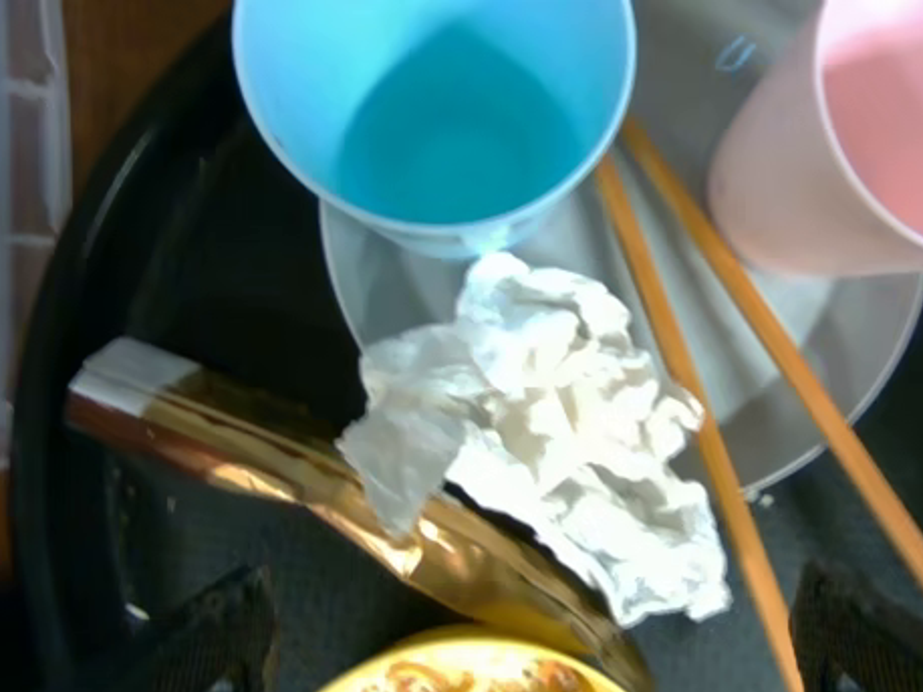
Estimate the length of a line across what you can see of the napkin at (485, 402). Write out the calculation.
Actual size ≈ 9.9 cm
Opposite edges: (365, 352), (705, 494)
Size in pixels = sqrt((705 - 365)^2 + (494 - 352)^2) = 368 px
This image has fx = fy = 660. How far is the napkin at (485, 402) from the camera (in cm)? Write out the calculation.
Distance from the camera = focal length * actual size / size in pixels = 660 * 9.9 / 368 = 17.8 cm
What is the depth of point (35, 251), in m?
0.20
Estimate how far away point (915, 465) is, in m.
0.22
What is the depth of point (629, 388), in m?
0.17
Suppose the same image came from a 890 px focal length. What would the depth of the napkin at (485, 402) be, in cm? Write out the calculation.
Distance from the camera = focal length * actual size / size in pixels = 890 * 9.9 / 368 = 23.9 cm
